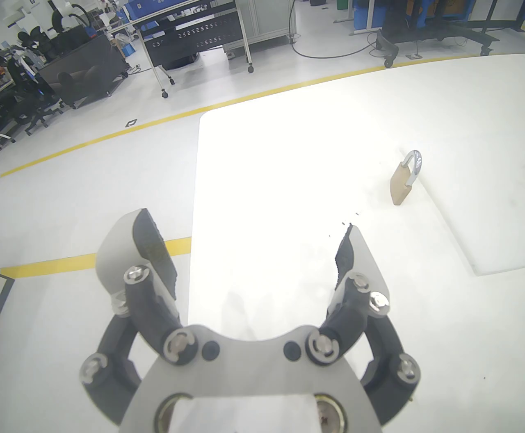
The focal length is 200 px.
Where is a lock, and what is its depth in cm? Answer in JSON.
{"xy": [403, 180], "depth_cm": 23.8}
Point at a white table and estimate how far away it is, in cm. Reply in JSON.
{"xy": [266, 172], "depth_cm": 32.6}
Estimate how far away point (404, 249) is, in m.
0.222
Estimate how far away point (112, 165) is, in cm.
183.6
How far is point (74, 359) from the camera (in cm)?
87.5
